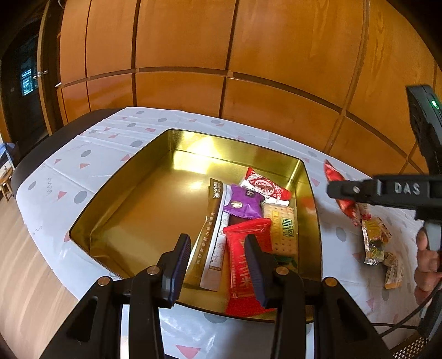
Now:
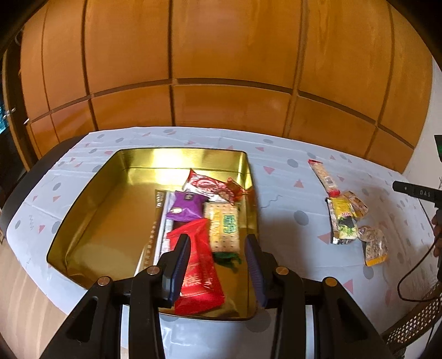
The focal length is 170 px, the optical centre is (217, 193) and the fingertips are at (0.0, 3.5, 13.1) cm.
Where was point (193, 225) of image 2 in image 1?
[255, 223]
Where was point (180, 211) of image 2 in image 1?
[241, 206]
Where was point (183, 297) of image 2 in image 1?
[237, 298]
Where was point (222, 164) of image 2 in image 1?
[276, 167]
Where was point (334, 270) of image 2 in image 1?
[361, 287]
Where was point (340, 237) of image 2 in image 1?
[371, 258]
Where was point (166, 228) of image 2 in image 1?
[222, 222]
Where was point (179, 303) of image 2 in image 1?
[231, 304]
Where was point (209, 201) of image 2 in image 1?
[266, 202]
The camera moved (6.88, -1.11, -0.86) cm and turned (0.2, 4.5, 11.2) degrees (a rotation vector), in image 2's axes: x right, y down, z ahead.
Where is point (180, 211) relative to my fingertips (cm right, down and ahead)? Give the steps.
In image 1: (241, 206)
Lens distortion: small
Without the rotation = (241, 206) rotated by (-0.2, -4.5, -11.2) degrees = (230, 203)
Shift in x = 230 - 180 = 50 px
Pixels from centre = 230 - 217 = 13 px
Depth = (focal length * move right - pixels from centre * move ahead) / shift = (170 * 6.88 - 13 * (-0.86)) / 50 = (1169.6 - (-11.18)) / 50 = 1180.78 / 50 = 23.6 cm
Right of the camera ≈ -5.3 cm
Down from the camera ≈ 2.6 cm
From the fingertips = (right, down, depth) - fingertips = (-5.3, 2.6, 23.6) - (0.0, 3.5, 13.1) = (-5.3, -0.9, 10.5) cm
Would the fingertips close on that exact spot? no
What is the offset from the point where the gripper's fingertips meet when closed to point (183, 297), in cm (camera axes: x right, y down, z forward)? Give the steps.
In image 1: (237, 298)
Lens distortion: too large to triangulate
Depth by eye ≈ 15.8 cm
Right of the camera ≈ -3.7 cm
Down from the camera ≈ 11.3 cm
From the fingertips = (right, down, depth) - fingertips = (-3.7, 11.3, 15.8) - (0.0, 3.5, 13.1) = (-3.7, 7.8, 2.7) cm
Would the fingertips close on that exact spot? no
